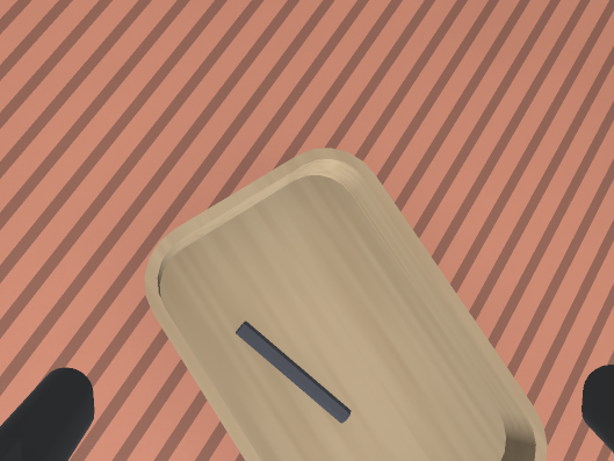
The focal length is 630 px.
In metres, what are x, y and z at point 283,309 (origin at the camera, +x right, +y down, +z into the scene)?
(-0.007, 0.024, 0.193)

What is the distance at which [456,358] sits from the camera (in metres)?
0.201

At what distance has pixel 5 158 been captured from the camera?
0.189 meters

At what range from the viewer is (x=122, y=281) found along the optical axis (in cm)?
18.9

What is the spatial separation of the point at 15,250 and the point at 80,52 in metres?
0.067

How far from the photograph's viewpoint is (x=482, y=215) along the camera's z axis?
0.216 m

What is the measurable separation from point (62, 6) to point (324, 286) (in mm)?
125

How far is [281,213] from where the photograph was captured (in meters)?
0.199

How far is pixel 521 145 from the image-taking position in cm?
22.4

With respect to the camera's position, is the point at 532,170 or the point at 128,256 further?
the point at 532,170

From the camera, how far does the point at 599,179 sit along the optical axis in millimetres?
228

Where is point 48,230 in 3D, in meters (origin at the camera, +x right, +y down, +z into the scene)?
(-0.078, 0.000, 0.188)

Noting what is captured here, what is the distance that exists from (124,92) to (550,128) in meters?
0.150

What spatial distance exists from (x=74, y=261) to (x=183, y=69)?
2.83 inches

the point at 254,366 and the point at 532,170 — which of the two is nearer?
the point at 254,366

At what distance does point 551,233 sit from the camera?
0.720 ft

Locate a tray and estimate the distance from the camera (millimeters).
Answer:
(348, 333), 196 millimeters
